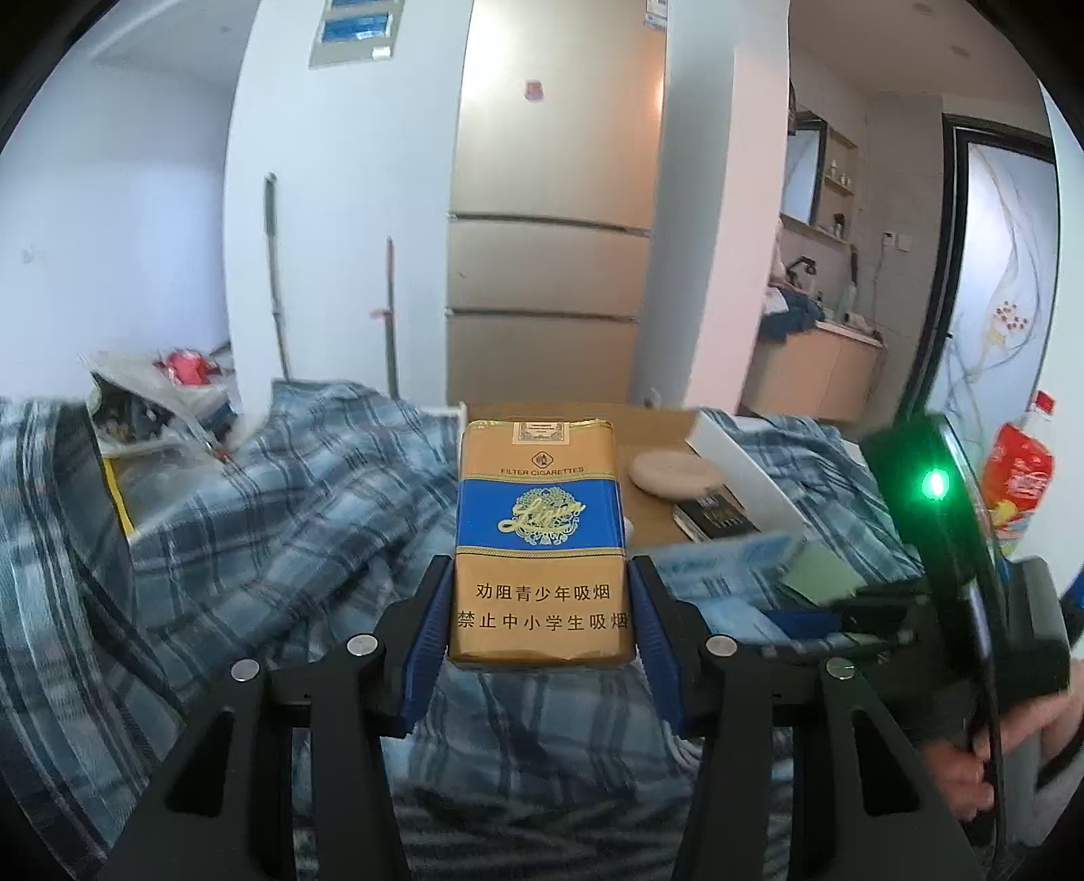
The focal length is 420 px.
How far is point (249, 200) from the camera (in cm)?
104.4
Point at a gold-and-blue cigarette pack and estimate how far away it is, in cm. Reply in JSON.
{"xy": [540, 533], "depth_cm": 12.1}
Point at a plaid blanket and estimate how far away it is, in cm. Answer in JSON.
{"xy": [559, 772], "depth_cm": 14.1}
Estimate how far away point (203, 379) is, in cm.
207.9
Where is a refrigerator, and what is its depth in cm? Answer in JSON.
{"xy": [543, 197], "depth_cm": 87.5}
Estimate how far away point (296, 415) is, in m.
0.313
